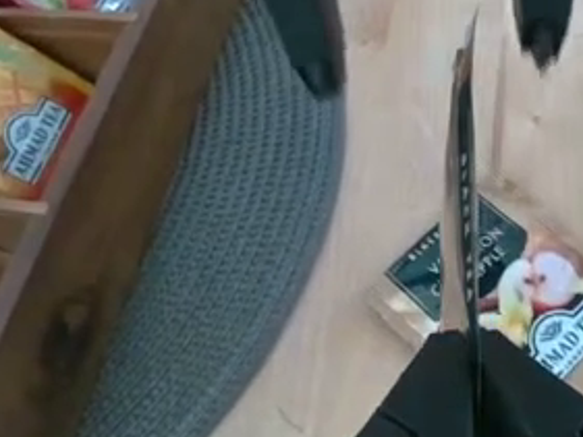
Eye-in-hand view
Which has more distance from the camera: pixel (173, 21) or pixel (422, 309)? Return JSON. Answer: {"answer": "pixel (173, 21)"}
Along the viewing direction, how far away is pixel (156, 42)? Give it in cm. Return JSON. Answer: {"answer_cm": 24.6}
Tell me the distance between pixel (173, 21) and pixel (422, 309). Give it in cm. Return JSON. Answer: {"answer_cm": 13.8}
